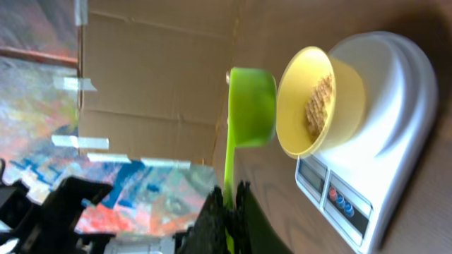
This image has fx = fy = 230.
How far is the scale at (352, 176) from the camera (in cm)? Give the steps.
Real span: about 21.5 cm
Edges: (339, 232), (396, 34)
Span in the image = sqrt((396 - 339)^2 + (232 - 34)^2) = 206 px
Depth = focal length * real span / span in the image = 230 * 21.5 / 206 = 24.0 cm
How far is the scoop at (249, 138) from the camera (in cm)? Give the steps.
Real span: about 2.1 cm
Edges: (227, 137), (271, 139)
Span in the image = sqrt((271 - 227)^2 + (139 - 137)^2) = 44 px
Depth = focal length * real span / span in the image = 230 * 2.1 / 44 = 11.0 cm
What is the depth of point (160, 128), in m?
1.037
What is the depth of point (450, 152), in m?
0.181
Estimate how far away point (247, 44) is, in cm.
76.7
